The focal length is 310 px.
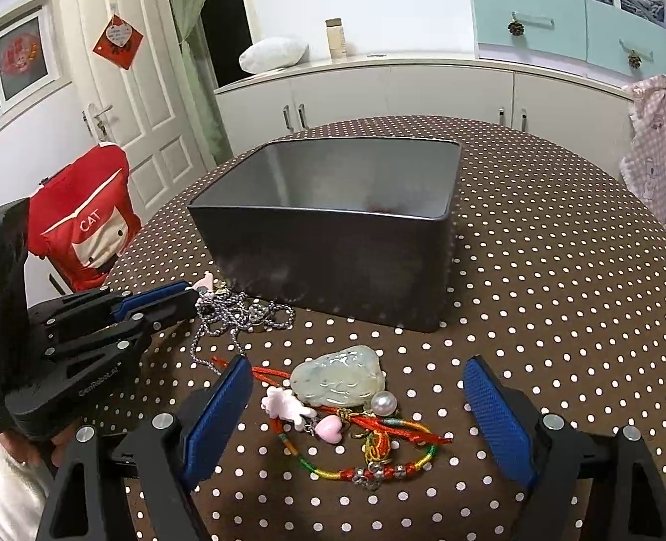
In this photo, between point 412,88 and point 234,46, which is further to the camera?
point 234,46

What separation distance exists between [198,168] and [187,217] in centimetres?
210.4

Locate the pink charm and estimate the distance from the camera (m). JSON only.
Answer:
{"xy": [205, 282], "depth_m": 0.209}

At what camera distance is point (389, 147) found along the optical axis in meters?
0.170

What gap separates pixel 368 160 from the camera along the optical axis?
0.535ft

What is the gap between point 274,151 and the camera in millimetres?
205

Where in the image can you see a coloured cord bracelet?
(383, 456)

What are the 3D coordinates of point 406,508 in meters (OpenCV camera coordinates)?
(0.027, 0.093, 0.091)

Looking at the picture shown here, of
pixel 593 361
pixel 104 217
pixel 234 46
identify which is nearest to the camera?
pixel 593 361

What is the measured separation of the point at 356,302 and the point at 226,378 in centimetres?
8.0

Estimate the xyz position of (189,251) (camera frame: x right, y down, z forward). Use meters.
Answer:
(-0.127, -0.017, 0.253)

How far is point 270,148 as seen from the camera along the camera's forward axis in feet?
0.698

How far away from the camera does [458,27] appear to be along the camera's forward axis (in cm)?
88.8

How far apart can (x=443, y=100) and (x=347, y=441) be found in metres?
0.942

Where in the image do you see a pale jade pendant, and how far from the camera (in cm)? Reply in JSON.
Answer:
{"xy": [341, 377], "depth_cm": 13.3}

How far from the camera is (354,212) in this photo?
118mm

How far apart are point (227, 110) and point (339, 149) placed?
1.208 meters

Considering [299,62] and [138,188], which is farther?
[138,188]

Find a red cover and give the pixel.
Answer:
[85, 218]

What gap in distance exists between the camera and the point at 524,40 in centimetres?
59.0

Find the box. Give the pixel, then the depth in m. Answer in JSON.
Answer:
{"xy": [329, 253], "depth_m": 0.139}

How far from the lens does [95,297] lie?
169 millimetres
